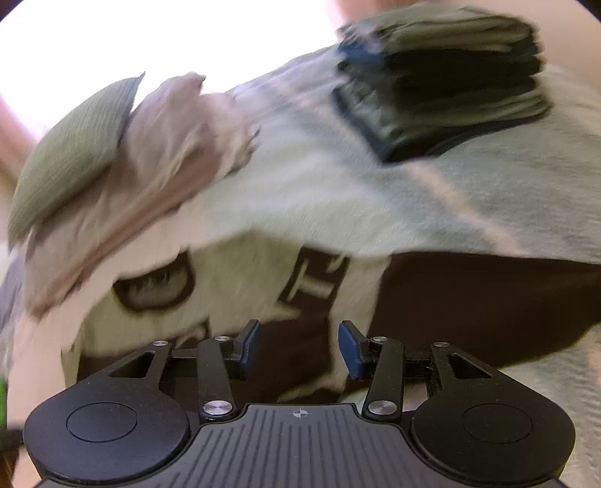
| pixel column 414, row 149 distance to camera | 29 cm |
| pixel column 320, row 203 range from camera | 31 cm |
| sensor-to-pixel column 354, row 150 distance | 34 cm |
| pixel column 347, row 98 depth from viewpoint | 41 cm |
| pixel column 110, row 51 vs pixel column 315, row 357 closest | pixel column 315, row 357 |
